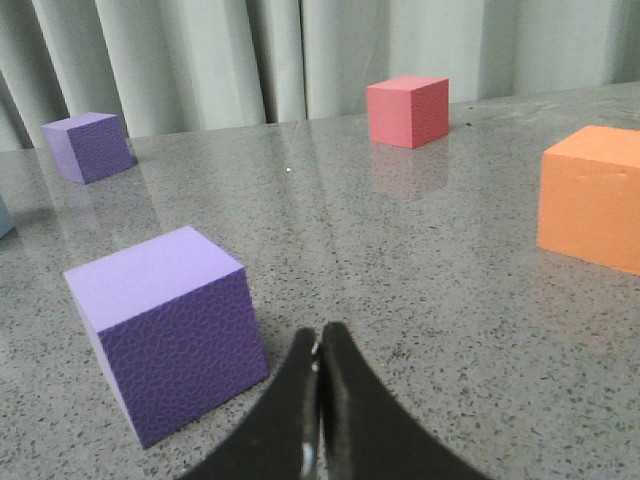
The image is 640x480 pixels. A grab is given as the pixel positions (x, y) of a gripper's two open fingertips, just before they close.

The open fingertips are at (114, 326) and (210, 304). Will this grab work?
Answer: No

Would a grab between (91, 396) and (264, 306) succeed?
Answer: Yes

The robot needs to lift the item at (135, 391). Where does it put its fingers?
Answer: [[68, 343], [266, 310]]

